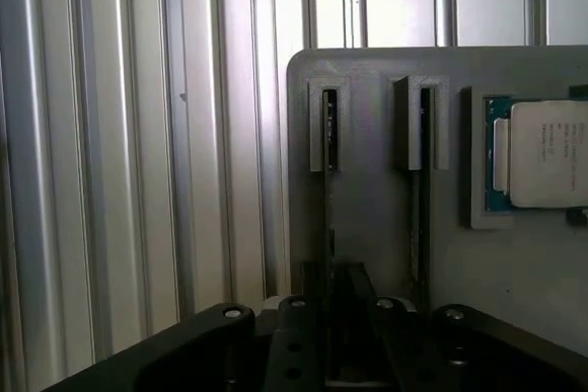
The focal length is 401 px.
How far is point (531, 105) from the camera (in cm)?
15.3
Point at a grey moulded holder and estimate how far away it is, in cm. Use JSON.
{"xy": [374, 189], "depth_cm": 16.8}
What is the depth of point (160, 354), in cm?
8.1
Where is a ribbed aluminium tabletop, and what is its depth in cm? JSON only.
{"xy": [131, 159], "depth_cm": 17.4}
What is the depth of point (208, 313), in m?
0.098
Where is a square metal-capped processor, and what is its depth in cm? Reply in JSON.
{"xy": [556, 154], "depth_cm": 15.4}
